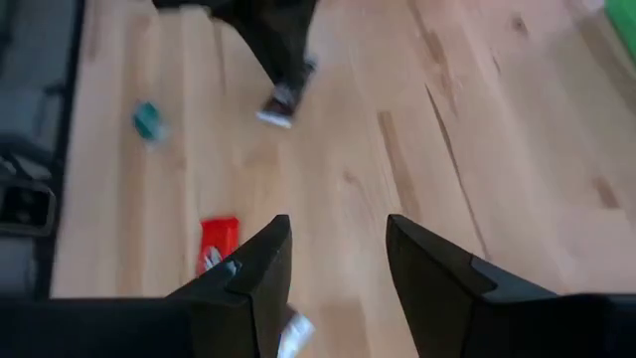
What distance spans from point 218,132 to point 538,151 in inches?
10.16

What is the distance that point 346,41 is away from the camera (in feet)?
0.971

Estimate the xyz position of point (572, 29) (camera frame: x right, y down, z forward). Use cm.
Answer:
(19.7, -11.3, 24.6)

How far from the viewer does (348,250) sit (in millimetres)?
237

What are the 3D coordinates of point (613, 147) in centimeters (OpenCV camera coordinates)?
(19.8, -1.9, 21.4)

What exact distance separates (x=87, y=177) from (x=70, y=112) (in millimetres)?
95

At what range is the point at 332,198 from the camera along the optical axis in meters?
0.252

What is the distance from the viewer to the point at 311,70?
0.963 feet

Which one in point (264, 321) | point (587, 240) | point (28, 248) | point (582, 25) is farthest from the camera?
point (28, 248)

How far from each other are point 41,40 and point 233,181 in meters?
0.366

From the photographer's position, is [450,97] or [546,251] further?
[450,97]

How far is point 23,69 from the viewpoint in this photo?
0.406m

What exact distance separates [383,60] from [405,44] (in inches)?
0.94

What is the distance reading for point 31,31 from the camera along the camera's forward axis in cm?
43.0

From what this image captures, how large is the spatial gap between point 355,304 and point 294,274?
4.9cm

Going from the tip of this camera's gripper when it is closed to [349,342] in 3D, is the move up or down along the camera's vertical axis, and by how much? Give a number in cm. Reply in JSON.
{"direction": "down", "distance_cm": 9.3}

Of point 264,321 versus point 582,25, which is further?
point 582,25

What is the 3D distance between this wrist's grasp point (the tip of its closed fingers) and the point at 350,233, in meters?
0.134

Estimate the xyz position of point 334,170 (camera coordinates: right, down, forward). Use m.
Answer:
(0.015, -0.005, 0.259)

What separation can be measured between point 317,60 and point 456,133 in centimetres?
13.9

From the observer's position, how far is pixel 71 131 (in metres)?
0.352

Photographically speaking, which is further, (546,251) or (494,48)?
(494,48)

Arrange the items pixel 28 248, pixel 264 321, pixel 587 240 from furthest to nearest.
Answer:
pixel 28 248, pixel 587 240, pixel 264 321

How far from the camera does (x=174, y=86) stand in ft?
1.095

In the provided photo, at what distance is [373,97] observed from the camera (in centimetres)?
27.1

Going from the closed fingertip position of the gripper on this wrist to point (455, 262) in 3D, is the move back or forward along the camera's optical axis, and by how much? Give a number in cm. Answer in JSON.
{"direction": "back", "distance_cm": 3.7}

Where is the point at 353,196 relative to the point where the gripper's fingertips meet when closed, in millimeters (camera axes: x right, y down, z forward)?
(18, -4, 139)
